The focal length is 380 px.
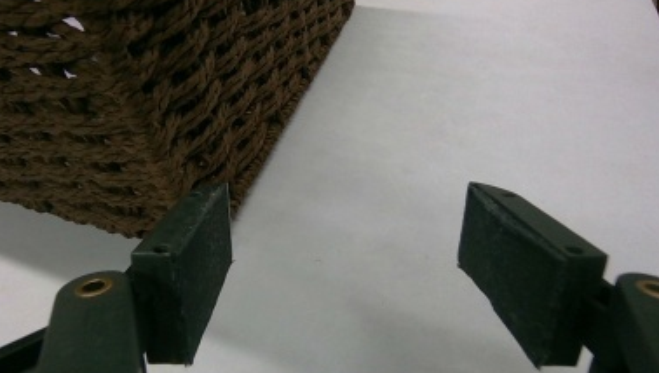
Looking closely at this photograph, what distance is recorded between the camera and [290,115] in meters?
0.204

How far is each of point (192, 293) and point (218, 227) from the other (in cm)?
2.0

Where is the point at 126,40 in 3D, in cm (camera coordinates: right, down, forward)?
(-5.0, -3.6, 9.1)

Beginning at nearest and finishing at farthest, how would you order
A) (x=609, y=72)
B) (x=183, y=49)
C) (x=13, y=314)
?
(x=183, y=49)
(x=13, y=314)
(x=609, y=72)

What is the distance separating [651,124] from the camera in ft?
0.652

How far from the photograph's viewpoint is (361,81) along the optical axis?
23.3cm

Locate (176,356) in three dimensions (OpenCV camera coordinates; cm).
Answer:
(-2.8, 3.1, 6.8)

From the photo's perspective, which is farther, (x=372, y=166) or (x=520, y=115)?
(x=520, y=115)

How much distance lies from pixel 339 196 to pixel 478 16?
20.4cm

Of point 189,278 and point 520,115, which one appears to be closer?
point 189,278

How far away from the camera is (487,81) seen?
0.228 m

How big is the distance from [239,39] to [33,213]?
5.05 inches

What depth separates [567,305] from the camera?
0.070 meters

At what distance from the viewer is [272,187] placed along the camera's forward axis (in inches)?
7.00

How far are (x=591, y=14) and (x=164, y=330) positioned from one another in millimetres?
341

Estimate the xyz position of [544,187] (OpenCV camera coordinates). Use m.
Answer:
(0.096, 0.000, 0.173)

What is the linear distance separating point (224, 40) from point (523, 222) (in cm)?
11.2

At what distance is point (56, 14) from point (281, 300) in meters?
0.109

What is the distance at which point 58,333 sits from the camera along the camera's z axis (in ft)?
0.169

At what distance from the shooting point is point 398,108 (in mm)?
214

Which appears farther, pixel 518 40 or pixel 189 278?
pixel 518 40

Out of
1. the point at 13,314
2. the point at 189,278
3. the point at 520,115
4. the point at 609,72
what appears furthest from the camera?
the point at 609,72

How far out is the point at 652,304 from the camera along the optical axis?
2.36 inches
